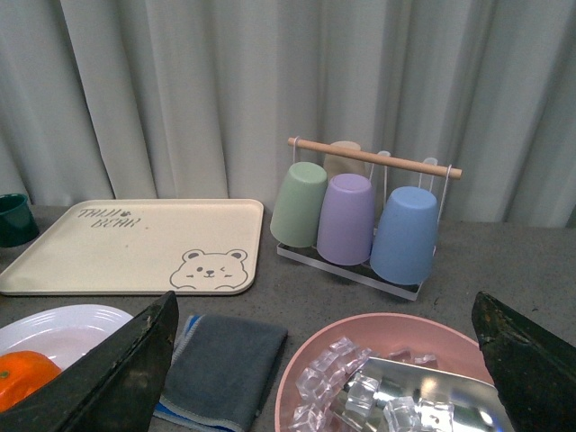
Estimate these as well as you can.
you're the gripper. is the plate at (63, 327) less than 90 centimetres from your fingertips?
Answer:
yes
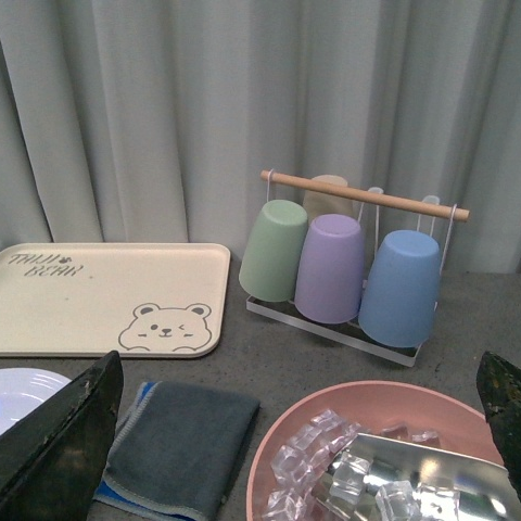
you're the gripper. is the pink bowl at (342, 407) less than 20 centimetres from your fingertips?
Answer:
no
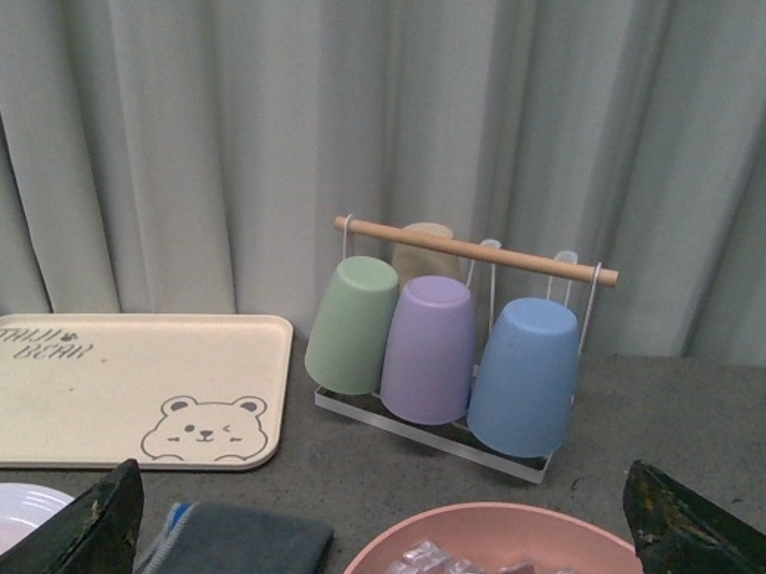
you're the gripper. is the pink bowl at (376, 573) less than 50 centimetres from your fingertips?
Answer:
yes
